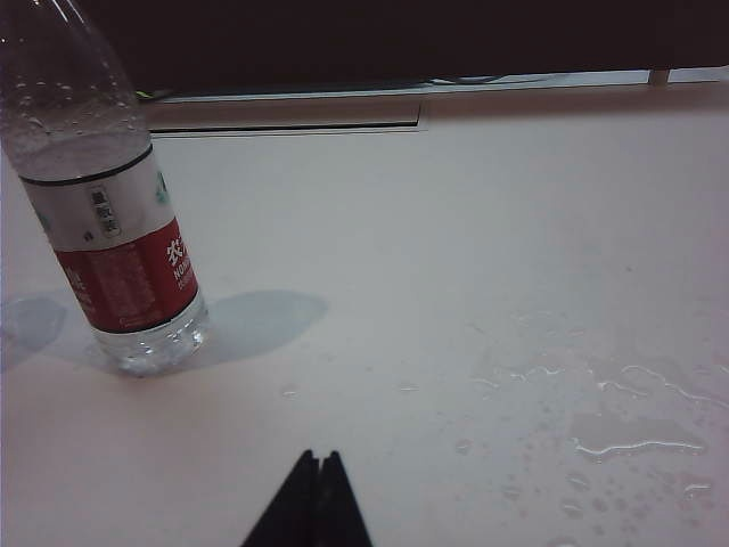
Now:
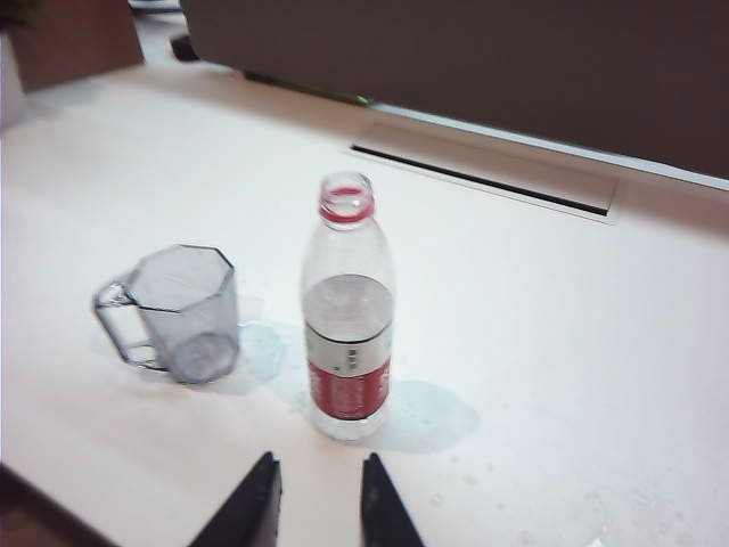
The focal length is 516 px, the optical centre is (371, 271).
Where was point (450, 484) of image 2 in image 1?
[303, 370]
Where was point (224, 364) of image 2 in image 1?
out of view
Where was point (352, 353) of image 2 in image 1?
[99, 200]
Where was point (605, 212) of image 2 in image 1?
[414, 123]
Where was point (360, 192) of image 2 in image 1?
out of view
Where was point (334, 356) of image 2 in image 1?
[75, 213]
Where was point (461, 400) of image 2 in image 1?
[301, 293]
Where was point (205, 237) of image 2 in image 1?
out of view
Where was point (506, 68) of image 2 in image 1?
[278, 17]
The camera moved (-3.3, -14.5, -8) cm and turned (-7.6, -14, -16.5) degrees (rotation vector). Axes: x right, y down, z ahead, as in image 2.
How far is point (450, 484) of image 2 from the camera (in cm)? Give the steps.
In image 1: (303, 370)
Lens distortion: small
With the camera's turn undone = (303, 370) rotated by (7.6, 14, 16.5) degrees = (413, 296)
Shift in y = 296 - 484 = -188 px
Pixels from centre = 296 - 271 = 25 px
Depth = (focal length × move down - pixels from centre × move ahead) / shift = (516 × (-14.5) - 25 × (-8)) / (-188) = (-7482 - (-200)) / (-188) = -7282 / (-188) = 38.7 cm
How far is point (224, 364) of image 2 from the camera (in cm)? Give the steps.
In image 1: out of view, so can't triangulate
Depth by eye ≈ 45.4 cm
